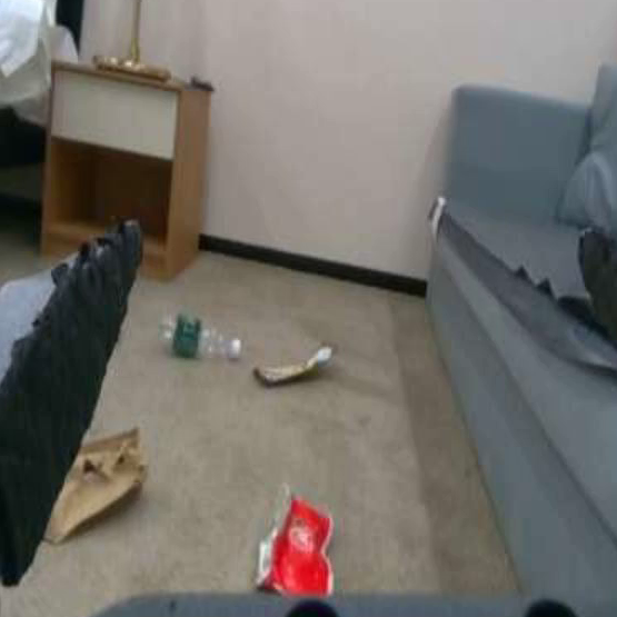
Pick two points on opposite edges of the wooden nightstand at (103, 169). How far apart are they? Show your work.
True size ≈ 48.8 cm
Opposite edges: (44, 165), (204, 178)
Size in pixels = √((204 - 44)² + (178 - 165)²) = 161 px
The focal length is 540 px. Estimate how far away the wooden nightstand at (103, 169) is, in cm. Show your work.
Distance from the camera = focal length · true size / size in pixels = 540 · 48.8 / 161 = 163.7 cm
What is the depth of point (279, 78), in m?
1.94
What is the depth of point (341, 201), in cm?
197.4
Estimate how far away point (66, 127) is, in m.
1.58
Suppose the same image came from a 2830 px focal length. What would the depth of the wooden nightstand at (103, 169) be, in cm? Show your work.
Distance from the camera = focal length · true size / size in pixels = 2830 · 48.8 / 161 = 857.8 cm
